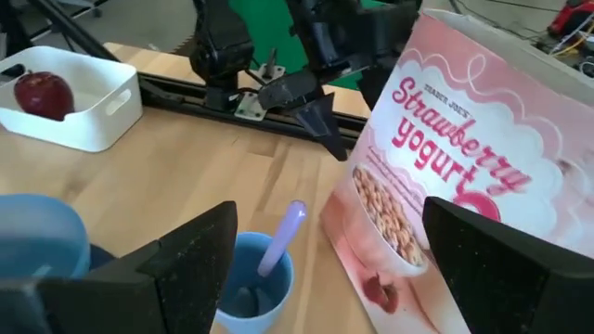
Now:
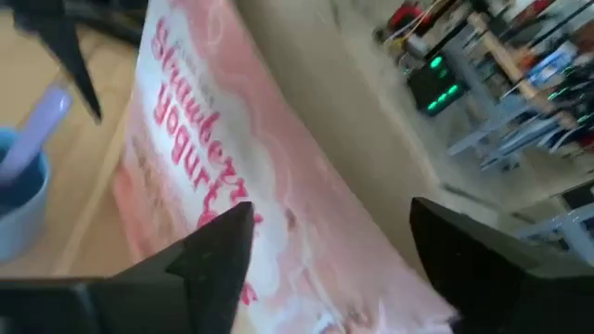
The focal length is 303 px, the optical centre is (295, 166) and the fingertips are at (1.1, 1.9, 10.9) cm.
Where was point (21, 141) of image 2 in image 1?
[275, 244]
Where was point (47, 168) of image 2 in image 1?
[292, 264]
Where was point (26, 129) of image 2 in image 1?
[278, 233]
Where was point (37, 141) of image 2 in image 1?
[285, 243]
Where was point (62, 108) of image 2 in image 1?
[301, 214]
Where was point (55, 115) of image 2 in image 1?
[296, 220]
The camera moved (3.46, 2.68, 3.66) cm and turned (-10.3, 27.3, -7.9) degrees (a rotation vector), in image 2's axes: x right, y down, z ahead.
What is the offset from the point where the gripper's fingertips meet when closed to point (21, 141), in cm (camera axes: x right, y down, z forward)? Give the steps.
Match in image 1: (275, 244)
Lens distortion: small
Corrected for the turn = (275, 244) rotated by (10.3, -27.3, 7.9) degrees = (107, 180)
Shift in x = 107 − 21 = 86 px
Pixels from centre = 107 − 295 = -188 px
Depth = (focal length × move right − pixels from centre × move ahead) ÷ shift = (303 × 3.46 − (-188) × 3.66) ÷ 86 = (1048.38 − (-688.08)) ÷ 86 = 1736.46 ÷ 86 = 20.2 cm
Right of the camera ≈ -18.5 cm
Down from the camera ≈ -1.7 cm
From the fingertips = (right, down, depth) − fingertips = (-18.5, -1.7, 20.2) − (1.1, 1.9, 10.9) = (-19.6, -3.6, 9.3) cm
Between the fingers? no
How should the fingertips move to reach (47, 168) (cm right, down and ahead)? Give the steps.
Match in image 1: (292, 264)
Lens distortion: small
Corrected for the turn = (292, 264) rotated by (10.3, -27.3, 7.9) degrees = (127, 203)
Shift in x = 127 − 47 = 80 px
Pixels from centre = 127 − 295 = -168 px
Depth = (focal length × move right − pixels from centre × move ahead) ÷ shift = (303 × 3.46 − (-168) × 3.66) ÷ 80 = (1048.38 − (-614.88)) ÷ 80 = 1663.26 ÷ 80 = 20.8 cm
Right of the camera ≈ -17.2 cm
Down from the camera ≈ 0.1 cm
From the fingertips = (right, down, depth) − fingertips = (-17.2, 0.1, 20.8) − (1.1, 1.9, 10.9) = (-18.3, -1.8, 9.9) cm
Between the fingers? no
